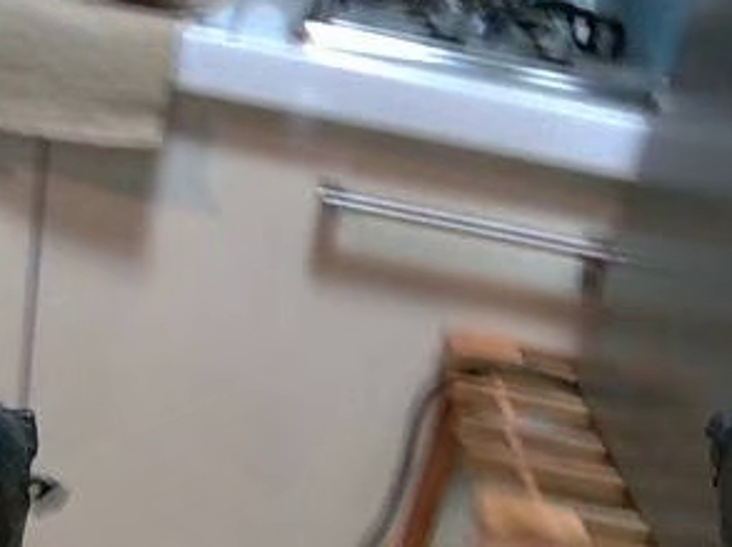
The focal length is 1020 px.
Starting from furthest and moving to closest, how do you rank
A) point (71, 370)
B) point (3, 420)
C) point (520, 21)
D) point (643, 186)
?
point (520, 21) > point (71, 370) > point (643, 186) > point (3, 420)

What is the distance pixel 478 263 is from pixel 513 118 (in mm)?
102

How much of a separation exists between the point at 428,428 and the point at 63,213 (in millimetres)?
297

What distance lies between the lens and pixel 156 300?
2.322ft

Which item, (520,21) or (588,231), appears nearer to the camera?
(588,231)

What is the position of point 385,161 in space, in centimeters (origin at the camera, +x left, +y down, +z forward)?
(-1.2, -7.3, 67.2)

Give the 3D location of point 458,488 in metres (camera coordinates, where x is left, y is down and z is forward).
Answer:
(-0.067, 0.159, 0.746)

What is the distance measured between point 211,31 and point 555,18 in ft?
1.055

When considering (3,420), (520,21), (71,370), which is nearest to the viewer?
(3,420)

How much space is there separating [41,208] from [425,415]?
0.306 metres

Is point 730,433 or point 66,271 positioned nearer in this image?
point 730,433

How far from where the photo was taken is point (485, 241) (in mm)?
691

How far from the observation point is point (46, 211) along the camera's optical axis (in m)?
0.684

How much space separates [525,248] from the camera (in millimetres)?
692

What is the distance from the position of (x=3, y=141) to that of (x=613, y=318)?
410 millimetres

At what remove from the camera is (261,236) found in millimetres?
691

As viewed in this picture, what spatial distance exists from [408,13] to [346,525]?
0.419 m

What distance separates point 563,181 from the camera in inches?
26.59

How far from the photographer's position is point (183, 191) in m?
0.680

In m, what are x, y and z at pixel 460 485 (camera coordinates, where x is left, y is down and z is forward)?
(-0.069, 0.156, 0.744)

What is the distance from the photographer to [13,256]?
0.696m

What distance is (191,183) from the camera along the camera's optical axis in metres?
0.678

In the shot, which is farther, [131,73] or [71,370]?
[71,370]
